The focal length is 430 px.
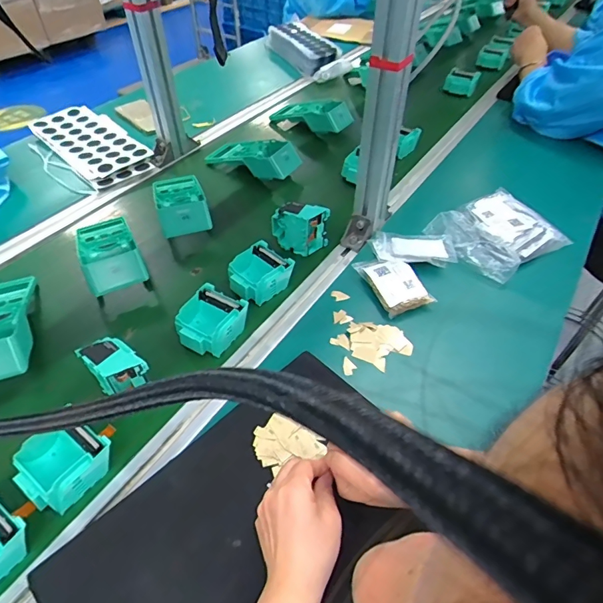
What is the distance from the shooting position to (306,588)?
315mm

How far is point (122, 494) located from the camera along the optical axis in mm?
426

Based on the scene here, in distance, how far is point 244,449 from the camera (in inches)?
17.74

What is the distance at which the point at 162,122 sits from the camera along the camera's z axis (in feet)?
2.696

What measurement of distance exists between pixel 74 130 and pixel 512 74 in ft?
3.221

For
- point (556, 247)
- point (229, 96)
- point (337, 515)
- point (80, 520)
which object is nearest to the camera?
point (337, 515)

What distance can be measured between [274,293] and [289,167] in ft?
0.985

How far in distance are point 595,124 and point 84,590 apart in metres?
1.048

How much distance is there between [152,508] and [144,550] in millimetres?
36

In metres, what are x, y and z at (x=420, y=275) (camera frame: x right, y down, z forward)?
(0.172, -0.038, 0.611)

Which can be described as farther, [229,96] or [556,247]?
[229,96]

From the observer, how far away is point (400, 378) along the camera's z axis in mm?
526

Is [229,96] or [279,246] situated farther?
[229,96]

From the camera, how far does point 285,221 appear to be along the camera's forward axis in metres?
0.650

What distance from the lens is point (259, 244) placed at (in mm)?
643

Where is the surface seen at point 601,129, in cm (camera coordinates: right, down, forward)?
(59.0, -33.9, 83.7)

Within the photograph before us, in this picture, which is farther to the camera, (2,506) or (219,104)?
(219,104)

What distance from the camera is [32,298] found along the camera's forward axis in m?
0.605

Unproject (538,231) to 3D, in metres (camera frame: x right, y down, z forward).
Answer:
(0.365, -0.107, 0.656)

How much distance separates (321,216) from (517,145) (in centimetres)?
51.1

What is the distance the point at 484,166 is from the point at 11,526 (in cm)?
104.2

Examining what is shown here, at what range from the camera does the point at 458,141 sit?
101.2cm

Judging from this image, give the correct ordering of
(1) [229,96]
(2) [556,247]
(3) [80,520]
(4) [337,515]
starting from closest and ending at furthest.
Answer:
(4) [337,515] → (3) [80,520] → (2) [556,247] → (1) [229,96]
